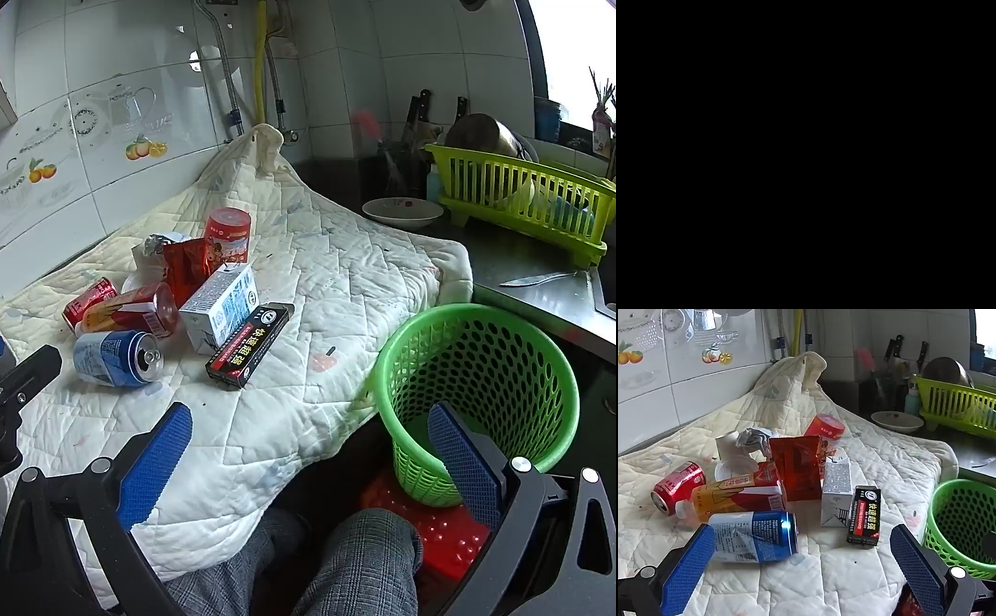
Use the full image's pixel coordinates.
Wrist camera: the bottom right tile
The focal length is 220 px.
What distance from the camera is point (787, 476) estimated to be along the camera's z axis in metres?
0.363

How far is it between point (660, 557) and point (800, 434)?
1.592 ft

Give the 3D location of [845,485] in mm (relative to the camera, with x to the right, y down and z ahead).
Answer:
(54, 31, 300)

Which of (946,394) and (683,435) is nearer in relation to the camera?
(683,435)

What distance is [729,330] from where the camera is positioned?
1.659 feet

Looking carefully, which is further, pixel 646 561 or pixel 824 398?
pixel 824 398

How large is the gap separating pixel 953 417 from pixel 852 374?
0.439 metres

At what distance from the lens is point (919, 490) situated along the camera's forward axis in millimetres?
376

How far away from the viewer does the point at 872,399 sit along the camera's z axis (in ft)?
2.866

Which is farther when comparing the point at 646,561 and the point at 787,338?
the point at 787,338

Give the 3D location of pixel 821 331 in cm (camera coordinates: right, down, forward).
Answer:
(6.7, -55.6, 80.7)

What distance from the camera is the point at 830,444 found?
36.7 centimetres

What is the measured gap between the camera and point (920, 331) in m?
0.750

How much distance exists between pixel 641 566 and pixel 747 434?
0.306 metres

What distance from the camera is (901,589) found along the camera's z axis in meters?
0.226

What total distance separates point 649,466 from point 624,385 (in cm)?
19.4

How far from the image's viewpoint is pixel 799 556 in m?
0.271

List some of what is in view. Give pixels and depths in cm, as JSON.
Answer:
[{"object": "red pouch", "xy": [799, 466], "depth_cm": 36.2}, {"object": "crumpled wrapper", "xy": [753, 438], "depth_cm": 41.2}, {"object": "white cup", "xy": [727, 442], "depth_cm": 42.6}]
